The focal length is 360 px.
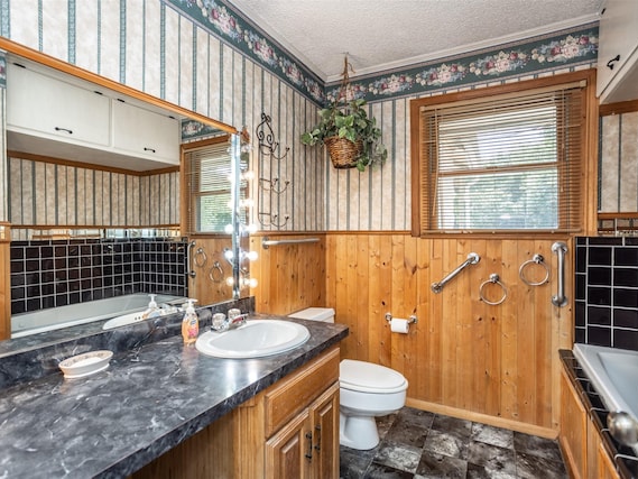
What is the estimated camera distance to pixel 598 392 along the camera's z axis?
5.30 feet

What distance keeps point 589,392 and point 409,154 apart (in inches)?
68.3

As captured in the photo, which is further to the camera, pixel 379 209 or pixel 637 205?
pixel 379 209

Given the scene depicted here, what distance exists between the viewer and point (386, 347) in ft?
9.12

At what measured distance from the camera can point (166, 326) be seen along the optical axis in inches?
62.1

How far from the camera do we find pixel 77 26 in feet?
4.11

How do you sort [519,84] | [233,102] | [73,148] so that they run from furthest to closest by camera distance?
[519,84]
[233,102]
[73,148]

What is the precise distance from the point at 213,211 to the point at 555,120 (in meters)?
2.14

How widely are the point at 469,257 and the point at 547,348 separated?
0.72 m

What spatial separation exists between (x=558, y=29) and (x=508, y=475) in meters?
2.56

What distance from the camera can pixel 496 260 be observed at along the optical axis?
2.44 metres

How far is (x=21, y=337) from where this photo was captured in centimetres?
114

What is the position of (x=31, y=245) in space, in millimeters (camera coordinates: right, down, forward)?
(-949, 19, 1156)

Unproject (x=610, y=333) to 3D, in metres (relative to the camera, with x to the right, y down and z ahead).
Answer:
(1.63, 0.53, 2.11)

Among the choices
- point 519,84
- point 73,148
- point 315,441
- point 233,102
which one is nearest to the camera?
point 73,148

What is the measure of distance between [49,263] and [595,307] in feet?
8.86

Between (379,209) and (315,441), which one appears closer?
(315,441)

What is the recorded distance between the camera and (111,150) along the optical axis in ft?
4.59

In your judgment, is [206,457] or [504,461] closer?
[206,457]

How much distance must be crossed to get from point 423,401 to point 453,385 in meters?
0.25

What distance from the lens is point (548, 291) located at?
2.32 meters

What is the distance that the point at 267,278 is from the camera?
2.30m

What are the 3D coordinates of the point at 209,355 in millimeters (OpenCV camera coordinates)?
(-417, 436, 1351)
